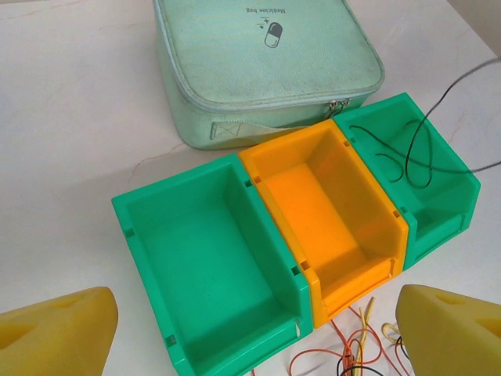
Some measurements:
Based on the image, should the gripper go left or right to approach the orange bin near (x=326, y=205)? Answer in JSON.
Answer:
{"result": "right"}
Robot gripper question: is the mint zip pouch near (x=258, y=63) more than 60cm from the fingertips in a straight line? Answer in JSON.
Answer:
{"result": false}
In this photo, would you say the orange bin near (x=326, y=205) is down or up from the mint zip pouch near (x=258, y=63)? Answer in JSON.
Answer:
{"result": "down"}
